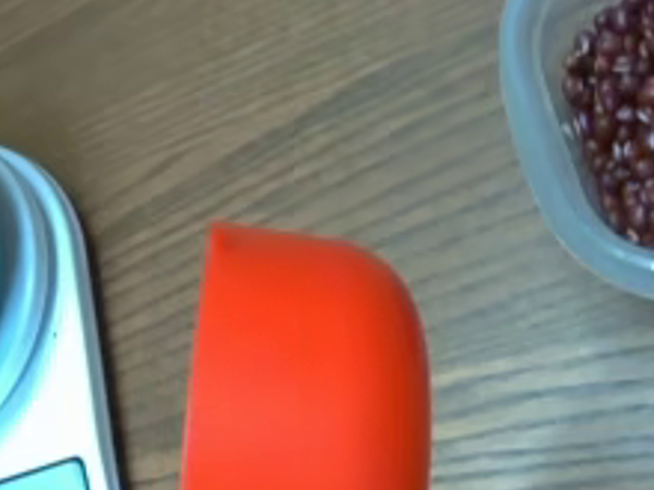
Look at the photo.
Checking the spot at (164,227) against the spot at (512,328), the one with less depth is the spot at (512,328).
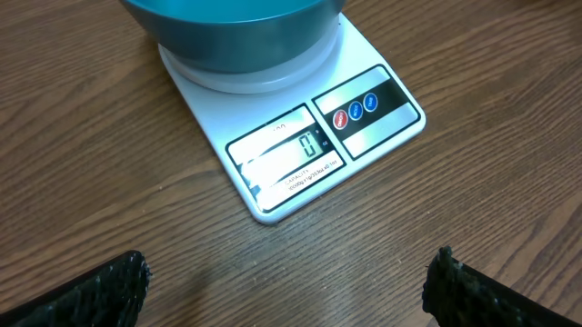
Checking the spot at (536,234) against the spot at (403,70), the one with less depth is the spot at (536,234).
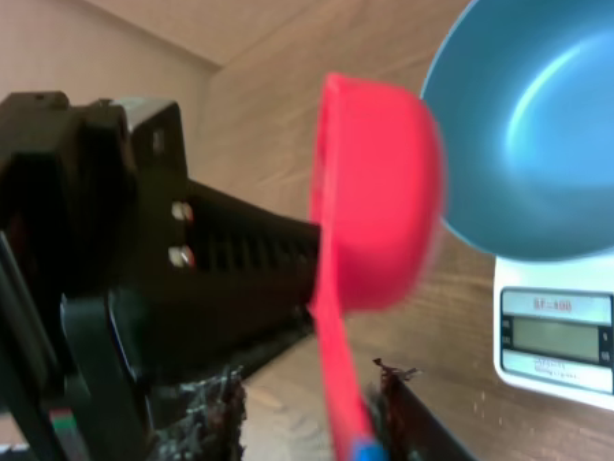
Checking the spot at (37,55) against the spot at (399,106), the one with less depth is the spot at (399,106).
